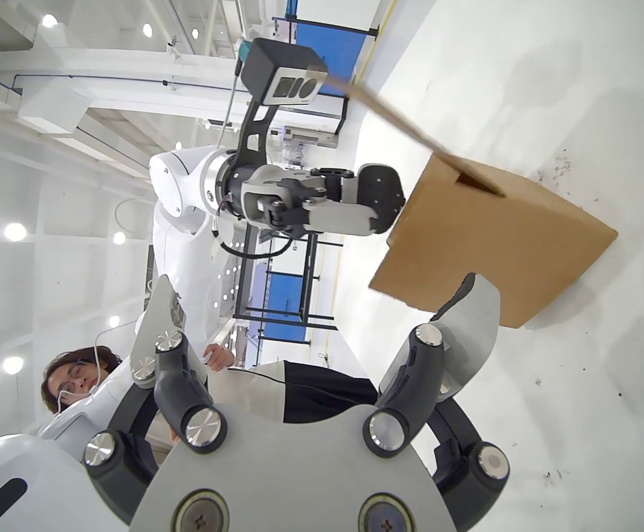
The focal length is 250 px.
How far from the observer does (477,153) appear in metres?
0.236

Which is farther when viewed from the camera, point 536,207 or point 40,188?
point 40,188

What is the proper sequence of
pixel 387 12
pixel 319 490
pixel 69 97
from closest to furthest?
pixel 319 490 → pixel 387 12 → pixel 69 97

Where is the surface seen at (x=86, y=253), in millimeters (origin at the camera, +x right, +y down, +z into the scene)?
(-3676, -188, 3515)

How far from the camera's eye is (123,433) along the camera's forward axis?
0.064m

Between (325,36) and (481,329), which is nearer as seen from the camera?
(481,329)

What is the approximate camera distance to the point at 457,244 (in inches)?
5.29

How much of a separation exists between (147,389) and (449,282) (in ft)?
0.506

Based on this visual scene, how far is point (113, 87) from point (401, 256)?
168.84 inches

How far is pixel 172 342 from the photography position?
8.1cm

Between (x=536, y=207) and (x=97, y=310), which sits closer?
(x=536, y=207)

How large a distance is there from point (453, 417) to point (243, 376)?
2.983 ft

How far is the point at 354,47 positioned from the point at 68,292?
505.6 cm

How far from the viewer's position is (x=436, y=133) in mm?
312

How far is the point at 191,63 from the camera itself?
111.37 inches

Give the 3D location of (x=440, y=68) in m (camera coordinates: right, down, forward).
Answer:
(0.157, -0.260, 0.309)

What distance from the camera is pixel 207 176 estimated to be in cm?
24.1

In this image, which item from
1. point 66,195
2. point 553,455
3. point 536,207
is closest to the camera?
point 536,207

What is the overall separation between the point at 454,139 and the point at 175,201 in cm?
32.8

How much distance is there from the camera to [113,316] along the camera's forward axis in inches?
157.35

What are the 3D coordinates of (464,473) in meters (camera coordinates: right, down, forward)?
(0.037, 0.054, 0.063)

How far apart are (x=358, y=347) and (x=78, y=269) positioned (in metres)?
4.809

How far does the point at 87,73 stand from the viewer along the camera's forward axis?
2.528 m
